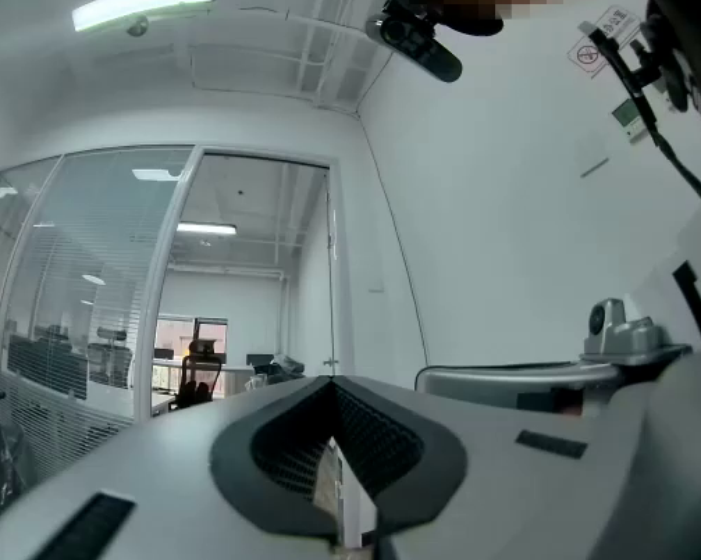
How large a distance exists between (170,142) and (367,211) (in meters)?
1.489

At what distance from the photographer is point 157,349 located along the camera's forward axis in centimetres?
343.6

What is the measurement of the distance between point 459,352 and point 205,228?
3570 millimetres

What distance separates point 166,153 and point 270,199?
2588 millimetres

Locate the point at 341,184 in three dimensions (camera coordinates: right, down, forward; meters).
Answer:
(-0.055, -0.663, 1.367)

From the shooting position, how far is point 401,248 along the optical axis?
1.099 metres

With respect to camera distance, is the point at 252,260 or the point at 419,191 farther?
the point at 252,260

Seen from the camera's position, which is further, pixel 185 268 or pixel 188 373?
pixel 185 268

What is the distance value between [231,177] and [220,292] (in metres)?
2.713

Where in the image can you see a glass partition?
(95, 284)

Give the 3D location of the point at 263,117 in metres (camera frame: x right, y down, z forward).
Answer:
(-0.679, -1.327, 1.352)

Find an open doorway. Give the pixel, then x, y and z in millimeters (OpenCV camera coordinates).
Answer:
[262, 284], at (-2111, 104, 4747)

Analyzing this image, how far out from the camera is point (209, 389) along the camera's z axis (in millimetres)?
1702

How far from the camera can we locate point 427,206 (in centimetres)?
93.4

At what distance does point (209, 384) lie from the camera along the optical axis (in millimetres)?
1715

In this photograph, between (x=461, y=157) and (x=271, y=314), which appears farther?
(x=271, y=314)

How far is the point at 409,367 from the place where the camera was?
95.7 centimetres

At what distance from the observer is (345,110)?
169.0cm

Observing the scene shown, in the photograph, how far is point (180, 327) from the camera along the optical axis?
387.6cm
